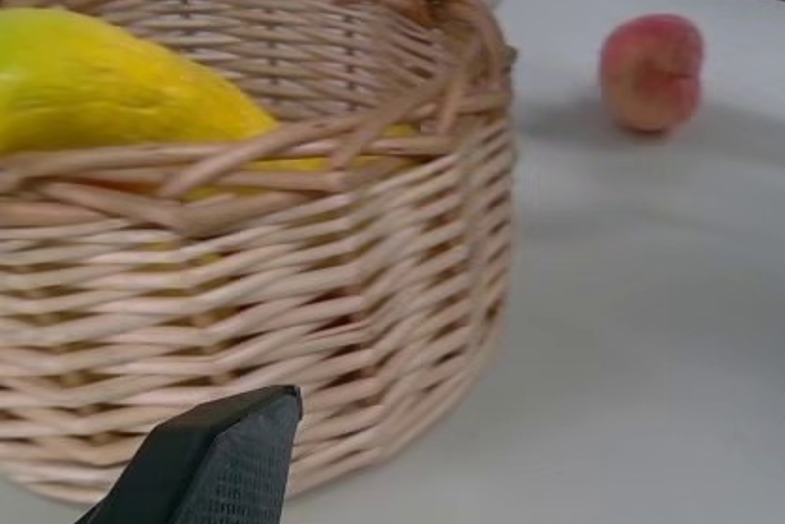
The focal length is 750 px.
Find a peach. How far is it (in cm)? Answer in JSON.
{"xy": [648, 72], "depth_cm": 38.4}
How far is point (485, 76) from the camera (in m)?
0.199
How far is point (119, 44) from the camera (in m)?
0.162
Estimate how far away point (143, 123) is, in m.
0.168
